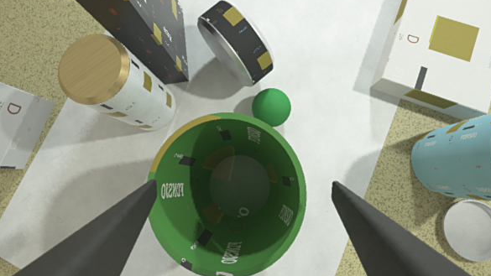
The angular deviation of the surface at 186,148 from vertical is 3°.
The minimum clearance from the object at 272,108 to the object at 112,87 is 83 millimetres.
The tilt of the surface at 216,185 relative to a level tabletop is 0°.
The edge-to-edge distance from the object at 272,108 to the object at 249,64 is 9 millimetres.
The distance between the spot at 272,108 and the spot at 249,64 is 50 millimetres.
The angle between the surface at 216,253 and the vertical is 3°.
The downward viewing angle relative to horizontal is 83°.
